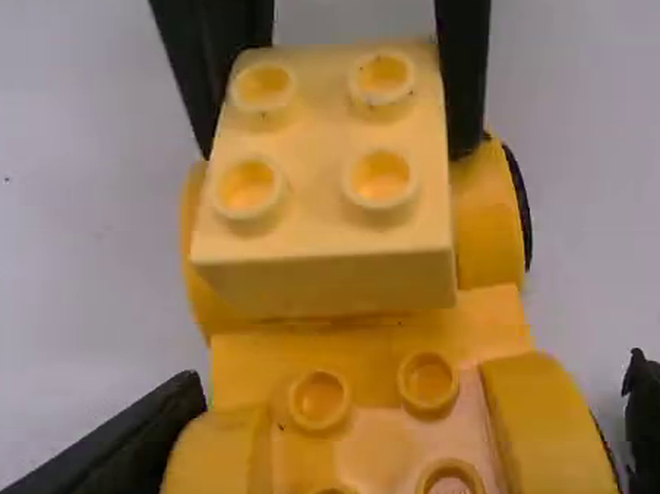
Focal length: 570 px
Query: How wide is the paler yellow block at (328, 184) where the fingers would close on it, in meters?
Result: ~0.031 meters
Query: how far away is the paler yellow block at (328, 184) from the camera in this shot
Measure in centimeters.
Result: ~7.4 centimeters
